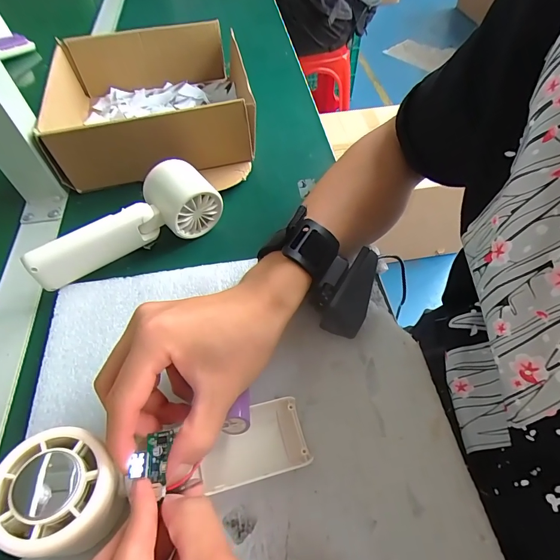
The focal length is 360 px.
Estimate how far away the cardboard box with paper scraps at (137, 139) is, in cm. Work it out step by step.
Endpoints: (39, 110), (256, 109)
Actual size ~ 25.7 cm
Size in the image = sqrt((256 - 39)**2 + (110 - 109)**2) = 217 px
Depth = focal length * actual size / size in the image = 360 * 25.7 / 217 = 42.6 cm
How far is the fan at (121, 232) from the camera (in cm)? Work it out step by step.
Endpoints: (43, 289), (206, 179)
Actual size ~ 17.3 cm
Size in the image = sqrt((206 - 43)**2 + (289 - 179)**2) = 197 px
Depth = focal length * actual size / size in the image = 360 * 17.3 / 197 = 31.6 cm
